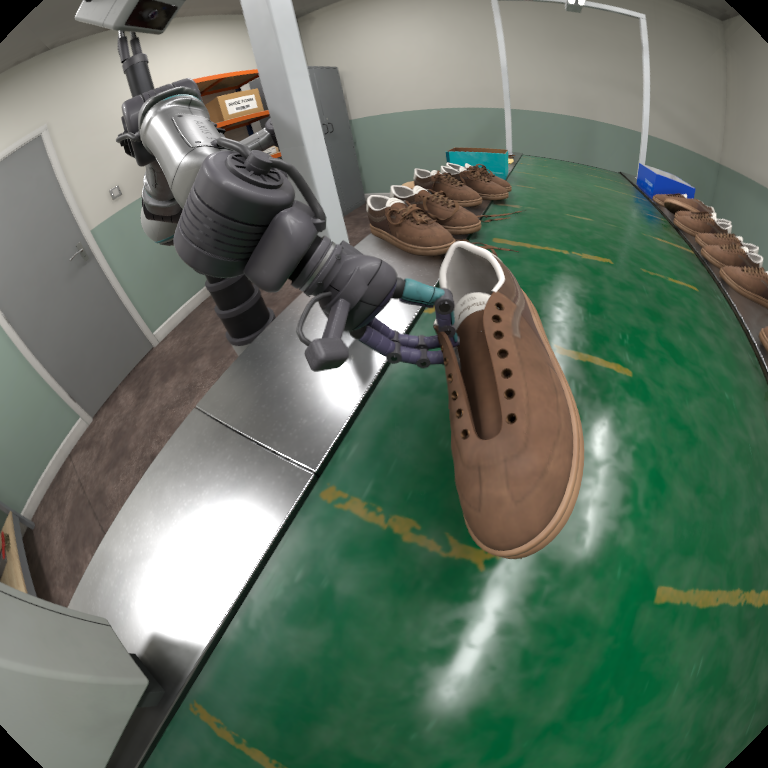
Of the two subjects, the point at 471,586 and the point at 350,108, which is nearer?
the point at 471,586

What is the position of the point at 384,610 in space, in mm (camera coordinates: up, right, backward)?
(-189, 0, -211)

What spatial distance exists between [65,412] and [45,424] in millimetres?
199

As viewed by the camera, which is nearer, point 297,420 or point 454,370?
point 454,370

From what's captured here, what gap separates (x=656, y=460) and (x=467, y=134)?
3.38 metres

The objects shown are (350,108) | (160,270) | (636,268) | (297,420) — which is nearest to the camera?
(297,420)

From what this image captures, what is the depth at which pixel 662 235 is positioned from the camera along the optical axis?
59.5cm

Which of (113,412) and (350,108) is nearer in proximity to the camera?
(113,412)

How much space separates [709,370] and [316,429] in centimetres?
58.8

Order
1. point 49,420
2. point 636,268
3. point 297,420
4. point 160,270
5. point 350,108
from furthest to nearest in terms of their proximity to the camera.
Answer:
point 350,108, point 160,270, point 49,420, point 636,268, point 297,420

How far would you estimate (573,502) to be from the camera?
0.469 ft

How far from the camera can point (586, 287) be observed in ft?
1.48

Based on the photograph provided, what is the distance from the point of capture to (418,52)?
1760mm

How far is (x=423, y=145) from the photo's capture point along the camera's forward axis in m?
2.62

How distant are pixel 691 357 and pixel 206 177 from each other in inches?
23.89

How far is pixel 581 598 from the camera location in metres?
0.18

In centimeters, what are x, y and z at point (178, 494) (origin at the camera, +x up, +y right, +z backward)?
(-13.4, -24.8, -30.0)

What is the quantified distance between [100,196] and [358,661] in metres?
2.69

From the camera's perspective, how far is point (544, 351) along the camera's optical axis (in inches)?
7.50

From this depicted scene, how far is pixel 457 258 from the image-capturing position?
26.7 cm

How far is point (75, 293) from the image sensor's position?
1.30 metres

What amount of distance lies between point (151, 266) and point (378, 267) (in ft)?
8.46

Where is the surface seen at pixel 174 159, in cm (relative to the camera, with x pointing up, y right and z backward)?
(14.3, -13.4, -12.8)
